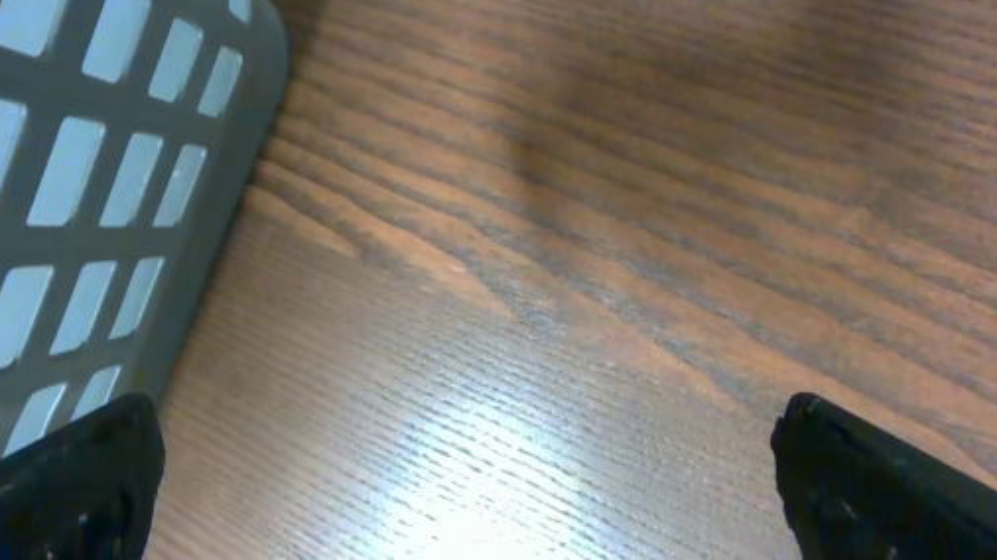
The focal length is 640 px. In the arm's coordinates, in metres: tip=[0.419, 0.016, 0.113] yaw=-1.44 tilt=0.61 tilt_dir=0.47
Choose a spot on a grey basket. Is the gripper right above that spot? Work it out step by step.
Grey basket: at (56, 40)
Where the gripper would land: (540, 351)
Error right in the image ≈ -0.086 m
Error up in the image ≈ 0.070 m
Image right, in the arm's axes = (cos(yaw), sin(yaw)) = (cos(-1.44), sin(-1.44)) = (0.130, -0.991)
Image up, in the arm's axes = (-sin(yaw), cos(yaw)) = (0.991, 0.130)
Move = error right × image right + error up × image up = -0.086 × (0.130, -0.991) + 0.070 × (0.991, 0.130) = (0.058, 0.094) m
New position = tip + move = (0.419, 0.016) + (0.058, 0.094) = (0.477, 0.110) m
Distance to move = √(0.058² + 0.094²) = 0.110 m
Lined up (within 0.02 m)? 0.110 ≥ 0.02, so no
